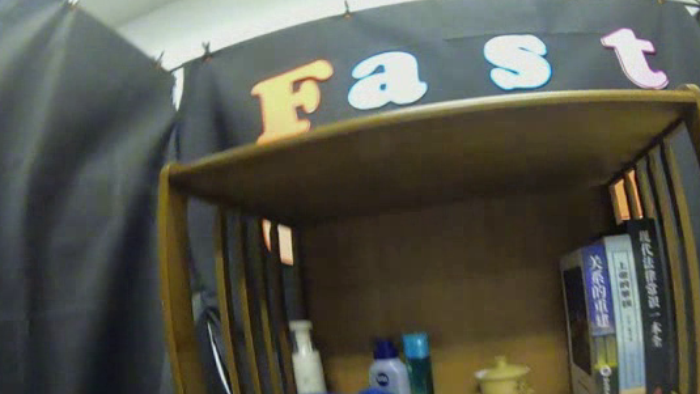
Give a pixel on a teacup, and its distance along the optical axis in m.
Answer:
(503, 382), 0.529 m

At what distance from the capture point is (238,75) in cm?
164.8

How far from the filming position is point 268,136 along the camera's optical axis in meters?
1.443

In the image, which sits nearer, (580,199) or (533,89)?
(580,199)

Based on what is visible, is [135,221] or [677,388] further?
[135,221]

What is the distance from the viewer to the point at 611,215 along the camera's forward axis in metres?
0.638

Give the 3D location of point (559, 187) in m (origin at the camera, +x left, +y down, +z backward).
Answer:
(-0.339, -0.032, -0.653)

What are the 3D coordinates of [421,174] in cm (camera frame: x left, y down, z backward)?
(-9.2, -3.5, -56.1)

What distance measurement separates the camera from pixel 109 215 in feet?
3.547

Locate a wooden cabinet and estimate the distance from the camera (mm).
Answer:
(454, 342), 658 mm

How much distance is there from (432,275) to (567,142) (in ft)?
1.179

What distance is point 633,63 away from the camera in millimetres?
1212

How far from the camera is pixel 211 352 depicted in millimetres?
1169

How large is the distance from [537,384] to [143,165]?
132.3 cm

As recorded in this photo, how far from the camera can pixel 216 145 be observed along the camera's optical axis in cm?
151.2

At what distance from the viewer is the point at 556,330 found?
1.999 ft

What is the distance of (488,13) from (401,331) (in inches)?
55.02

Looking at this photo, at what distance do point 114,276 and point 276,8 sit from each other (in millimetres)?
1564
